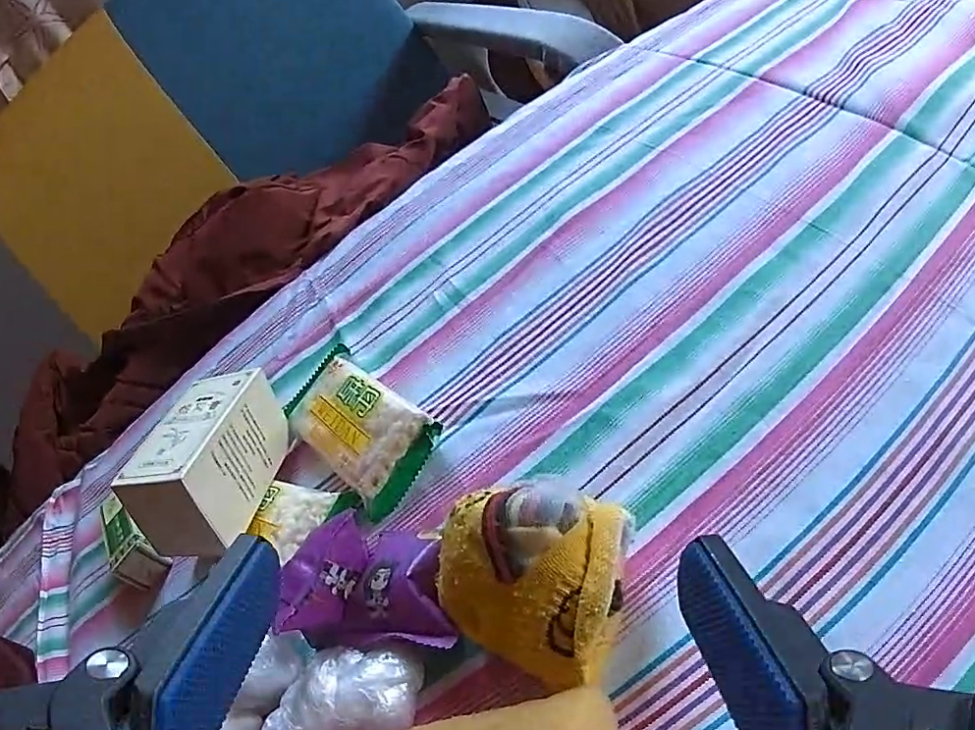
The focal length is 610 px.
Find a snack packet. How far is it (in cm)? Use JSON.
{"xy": [368, 434], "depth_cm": 29.2}
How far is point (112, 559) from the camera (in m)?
0.318
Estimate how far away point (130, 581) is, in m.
0.322
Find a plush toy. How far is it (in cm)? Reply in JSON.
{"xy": [531, 557], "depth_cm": 18.2}
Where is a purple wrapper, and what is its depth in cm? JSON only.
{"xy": [356, 594], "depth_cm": 22.1}
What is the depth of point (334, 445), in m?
0.301
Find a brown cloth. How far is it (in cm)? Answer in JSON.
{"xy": [258, 234], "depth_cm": 54.6}
